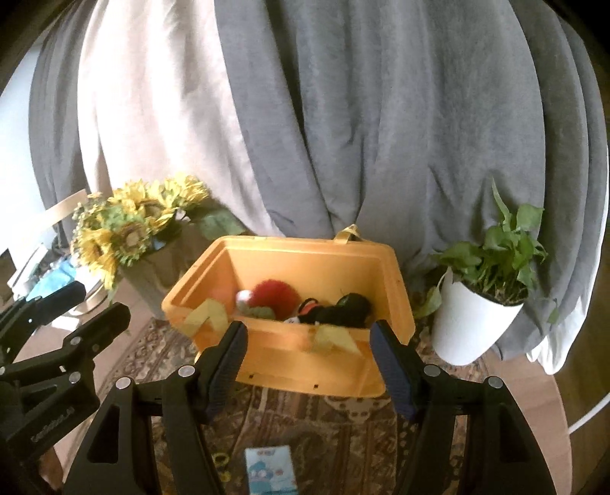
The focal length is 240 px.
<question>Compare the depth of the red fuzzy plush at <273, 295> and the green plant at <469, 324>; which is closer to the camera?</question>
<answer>the green plant</answer>
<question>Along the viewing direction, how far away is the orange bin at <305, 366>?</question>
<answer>272mm</answer>
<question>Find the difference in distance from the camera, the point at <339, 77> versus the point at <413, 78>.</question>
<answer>55mm</answer>
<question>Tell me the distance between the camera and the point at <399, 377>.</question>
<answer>75mm</answer>
